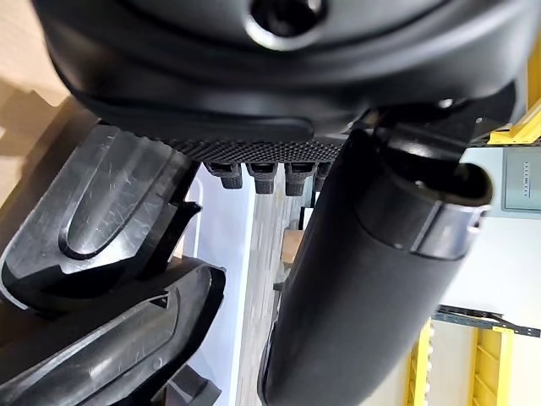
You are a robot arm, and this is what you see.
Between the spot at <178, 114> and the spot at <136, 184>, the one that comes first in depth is the spot at <178, 114>.
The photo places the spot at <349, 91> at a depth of 4.7 cm.
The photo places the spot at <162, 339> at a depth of 27.5 cm.
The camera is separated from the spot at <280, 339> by 8.3 cm.
